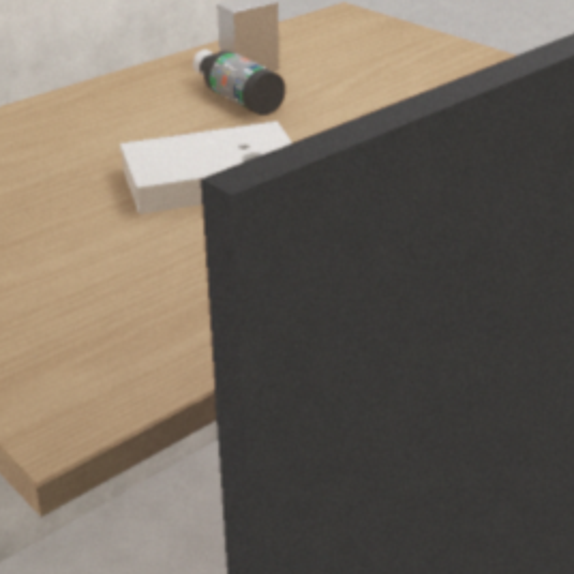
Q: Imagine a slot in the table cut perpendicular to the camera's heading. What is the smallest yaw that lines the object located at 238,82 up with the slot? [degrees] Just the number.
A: 53
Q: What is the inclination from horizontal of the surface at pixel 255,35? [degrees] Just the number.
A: 90
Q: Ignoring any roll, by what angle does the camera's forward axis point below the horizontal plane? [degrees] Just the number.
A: 32
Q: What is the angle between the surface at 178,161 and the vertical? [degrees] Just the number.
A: 90
